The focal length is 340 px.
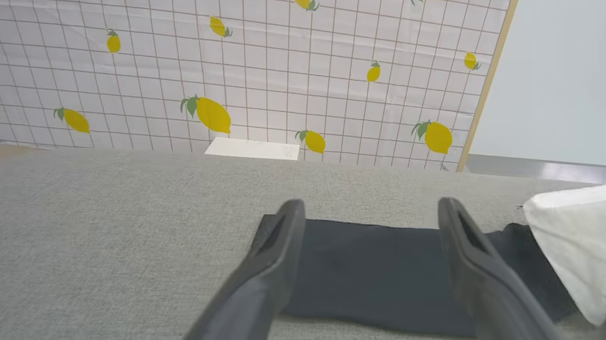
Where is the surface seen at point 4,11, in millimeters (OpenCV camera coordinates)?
(-612, -327, 781)

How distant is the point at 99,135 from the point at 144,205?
71.5 cm

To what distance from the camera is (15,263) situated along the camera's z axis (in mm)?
251

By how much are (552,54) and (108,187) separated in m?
1.072

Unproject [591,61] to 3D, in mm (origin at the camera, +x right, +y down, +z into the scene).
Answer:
(822, -317, 863)

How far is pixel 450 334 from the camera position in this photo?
0.195 m

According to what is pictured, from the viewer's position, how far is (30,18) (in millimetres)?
786

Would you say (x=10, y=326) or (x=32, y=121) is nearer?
(x=10, y=326)

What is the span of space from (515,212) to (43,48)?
96.5cm

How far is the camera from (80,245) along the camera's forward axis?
0.871 ft

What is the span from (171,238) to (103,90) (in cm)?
72.1

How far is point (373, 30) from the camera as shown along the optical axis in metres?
0.736

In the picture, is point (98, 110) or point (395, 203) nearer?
point (395, 203)

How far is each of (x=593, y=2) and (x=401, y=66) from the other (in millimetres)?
575

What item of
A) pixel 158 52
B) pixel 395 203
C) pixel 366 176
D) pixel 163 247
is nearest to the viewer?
pixel 163 247

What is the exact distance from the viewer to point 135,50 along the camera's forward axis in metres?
0.802

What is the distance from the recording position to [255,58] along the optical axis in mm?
790

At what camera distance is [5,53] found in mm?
827

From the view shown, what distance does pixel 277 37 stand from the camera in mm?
763

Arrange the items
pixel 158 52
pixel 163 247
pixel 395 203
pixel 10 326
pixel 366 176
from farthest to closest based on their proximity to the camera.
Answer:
pixel 158 52, pixel 366 176, pixel 395 203, pixel 163 247, pixel 10 326

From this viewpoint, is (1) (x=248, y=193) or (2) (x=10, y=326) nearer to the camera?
(2) (x=10, y=326)

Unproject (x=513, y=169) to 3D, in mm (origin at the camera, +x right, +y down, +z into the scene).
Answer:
(698, -6, 1045)

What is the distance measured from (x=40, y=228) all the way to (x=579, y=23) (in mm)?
1172
